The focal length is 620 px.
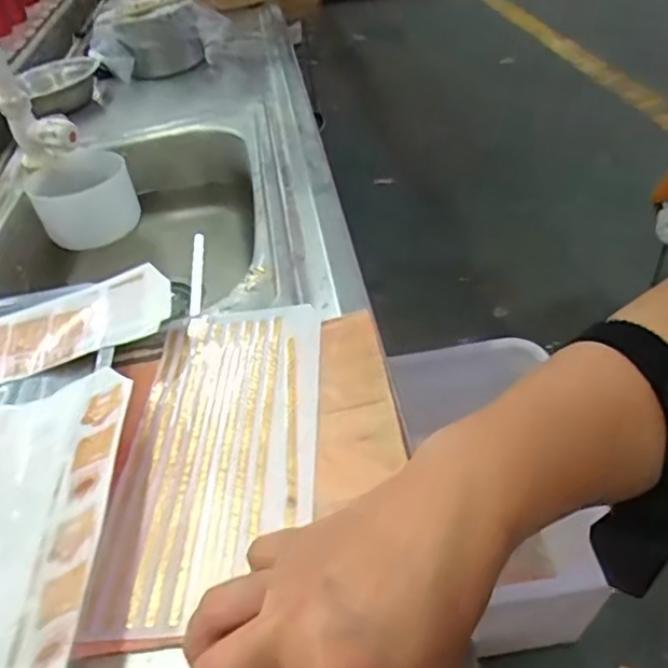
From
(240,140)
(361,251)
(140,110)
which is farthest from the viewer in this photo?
(361,251)

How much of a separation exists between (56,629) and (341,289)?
1.015ft

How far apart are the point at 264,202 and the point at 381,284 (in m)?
1.083

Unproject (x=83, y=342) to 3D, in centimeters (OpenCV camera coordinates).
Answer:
(-19.5, 0.6, 48.0)

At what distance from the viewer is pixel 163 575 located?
338 millimetres

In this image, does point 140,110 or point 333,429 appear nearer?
point 333,429

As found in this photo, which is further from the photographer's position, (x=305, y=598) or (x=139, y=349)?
(x=139, y=349)

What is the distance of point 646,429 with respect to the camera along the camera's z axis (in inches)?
10.47

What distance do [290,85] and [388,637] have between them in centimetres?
79.7

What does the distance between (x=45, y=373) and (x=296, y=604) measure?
1.068 feet

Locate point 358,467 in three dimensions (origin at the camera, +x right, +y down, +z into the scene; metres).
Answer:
(0.014, 0.079, 0.366)

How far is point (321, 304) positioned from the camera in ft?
1.658

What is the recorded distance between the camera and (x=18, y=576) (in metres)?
0.346

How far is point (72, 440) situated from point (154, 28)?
0.754 m

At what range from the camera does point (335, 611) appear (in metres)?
0.225

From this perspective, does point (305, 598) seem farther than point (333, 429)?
No

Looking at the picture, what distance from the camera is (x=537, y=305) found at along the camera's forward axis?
1.586 meters

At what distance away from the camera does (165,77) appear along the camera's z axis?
0.971 metres

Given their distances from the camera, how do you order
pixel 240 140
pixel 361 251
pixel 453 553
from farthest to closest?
pixel 361 251
pixel 240 140
pixel 453 553

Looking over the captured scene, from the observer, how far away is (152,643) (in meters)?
0.312

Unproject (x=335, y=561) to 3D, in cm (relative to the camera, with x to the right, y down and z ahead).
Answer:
(0.1, 8.9, 24.0)

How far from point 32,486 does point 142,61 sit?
768 millimetres

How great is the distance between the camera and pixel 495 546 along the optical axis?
230 mm
